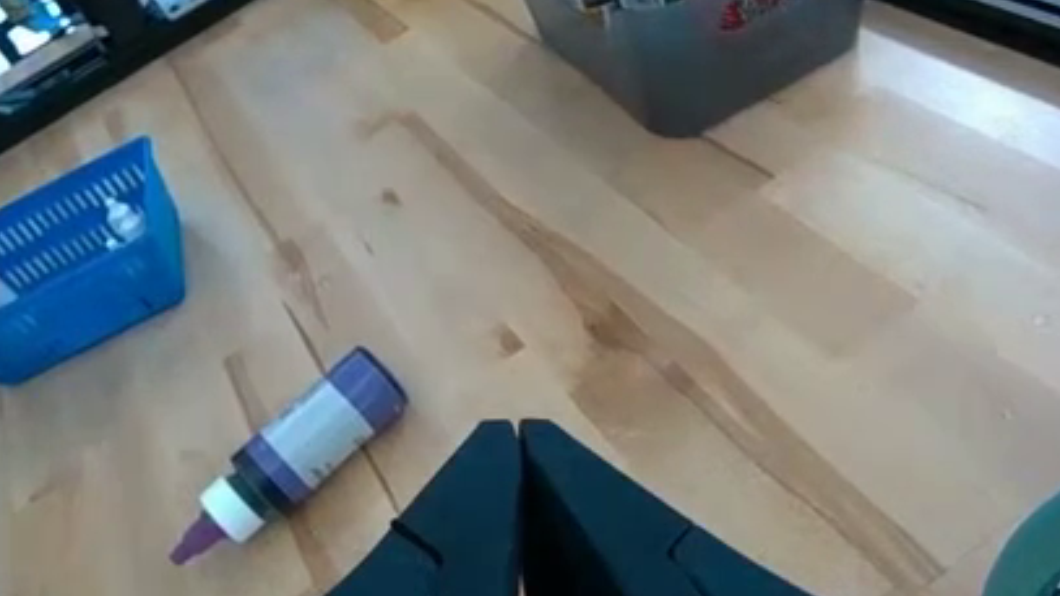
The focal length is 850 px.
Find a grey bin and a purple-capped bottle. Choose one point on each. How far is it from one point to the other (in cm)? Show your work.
Grey bin: pixel (683, 68), depth ≈ 40.3 cm
Purple-capped bottle: pixel (347, 407), depth ≈ 36.0 cm
Gap across the image ≈ 22.2 cm
Depth gap = 40.3 - 36.0 = 4.3 cm
Straight-line distance = √(gap across the image² + depth gap²) = √(22.2² + 4.3²) = 22.6 cm
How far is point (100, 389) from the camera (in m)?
0.475
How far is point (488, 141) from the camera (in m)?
0.497
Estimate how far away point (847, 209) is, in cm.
37.3
